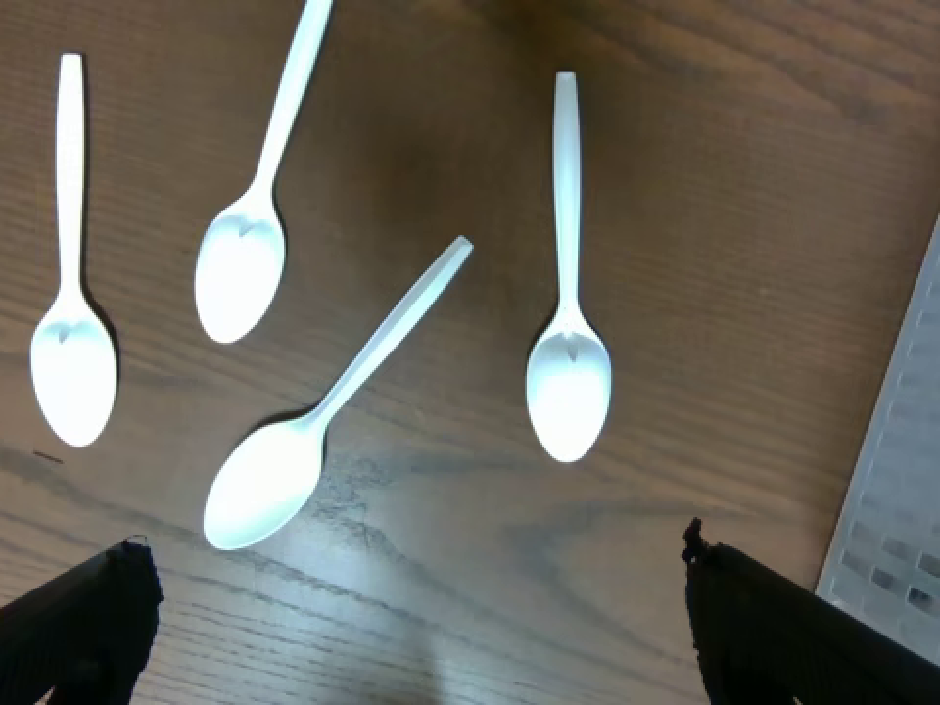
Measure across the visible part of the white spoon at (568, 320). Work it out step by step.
Actual size ≈ 17.0 cm
Opposite edges: (568, 73), (568, 461)
Apparent size = 461 - 73 = 388 px
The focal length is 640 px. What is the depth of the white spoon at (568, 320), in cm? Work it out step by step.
Depth = focal length * actual size / apparent size = 640 * 17.0 / 388 = 28.0 cm
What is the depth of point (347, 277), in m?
0.28
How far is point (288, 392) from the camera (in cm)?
28.2
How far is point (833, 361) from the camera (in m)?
0.28
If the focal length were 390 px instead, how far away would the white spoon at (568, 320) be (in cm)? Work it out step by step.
Depth = focal length * actual size / apparent size = 390 * 17.0 / 388 = 17.1 cm
